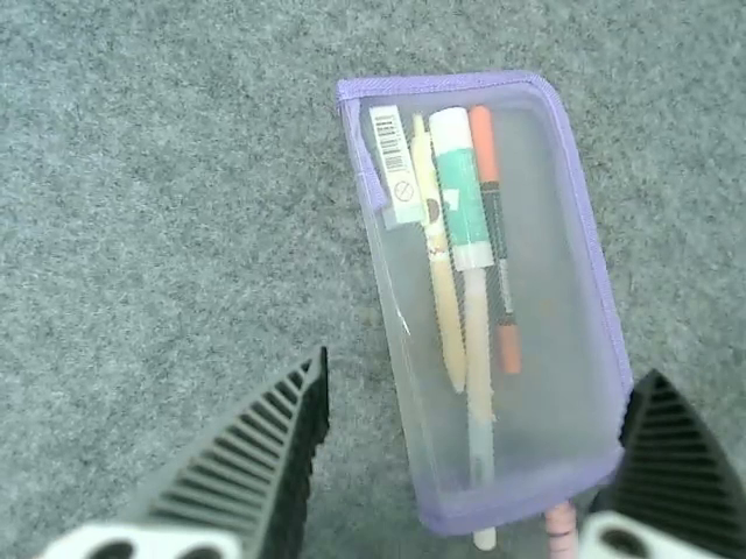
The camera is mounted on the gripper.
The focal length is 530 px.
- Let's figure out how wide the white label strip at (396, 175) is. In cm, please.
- I'd put it at 1.5 cm.
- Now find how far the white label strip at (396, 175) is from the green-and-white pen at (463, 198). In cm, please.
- About 3.7 cm apart.
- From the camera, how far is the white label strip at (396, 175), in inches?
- Maybe 10.6 in.
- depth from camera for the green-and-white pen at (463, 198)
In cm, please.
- 27.4 cm, roughly.
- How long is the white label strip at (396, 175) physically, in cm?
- Roughly 6.1 cm.
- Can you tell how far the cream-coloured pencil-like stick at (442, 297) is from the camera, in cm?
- About 27.2 cm from the camera.
